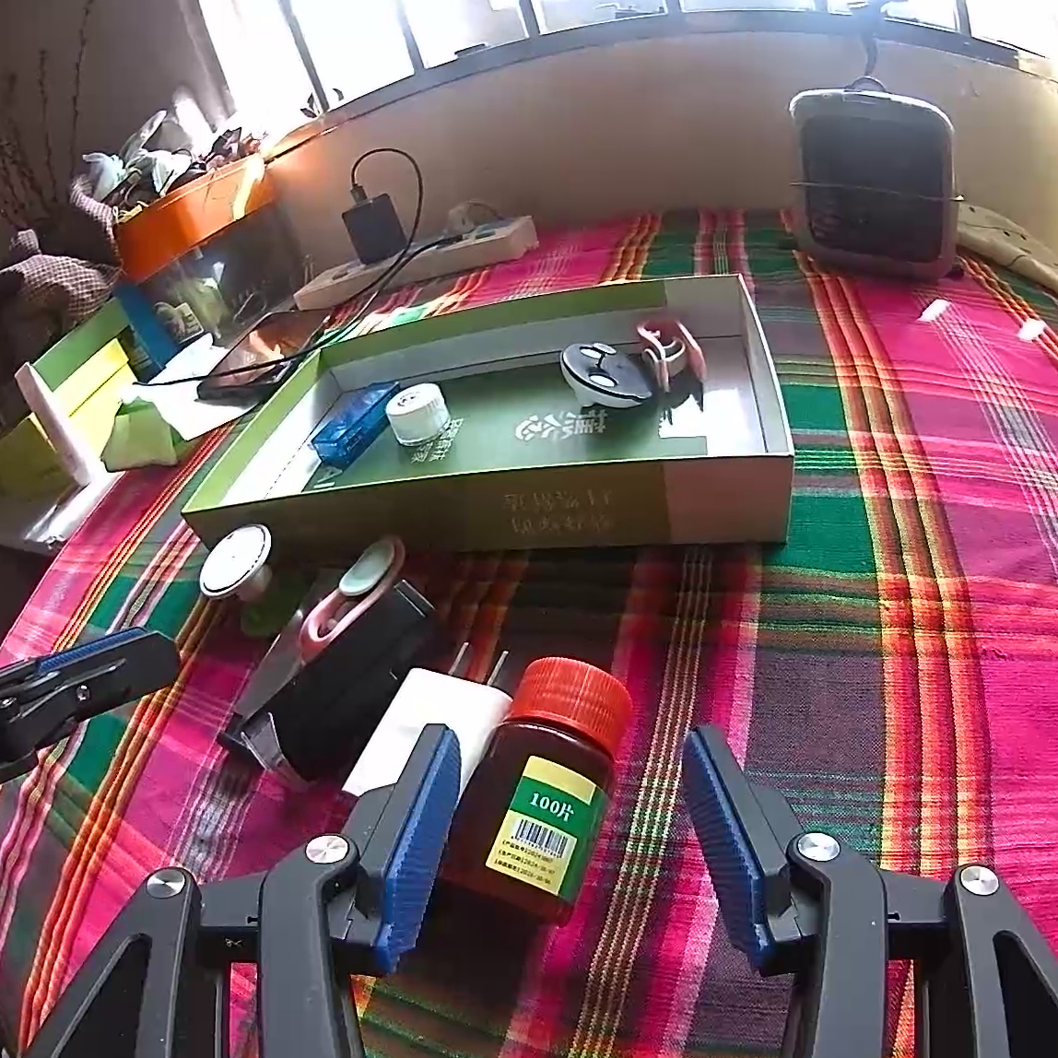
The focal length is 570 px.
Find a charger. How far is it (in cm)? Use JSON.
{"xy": [469, 708], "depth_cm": 13.7}
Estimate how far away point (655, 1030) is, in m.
0.095
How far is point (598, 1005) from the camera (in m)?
0.101
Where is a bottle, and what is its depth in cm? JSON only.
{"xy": [541, 786], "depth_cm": 10.8}
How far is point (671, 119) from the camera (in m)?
0.393
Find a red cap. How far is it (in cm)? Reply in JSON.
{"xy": [561, 691], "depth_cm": 12.5}
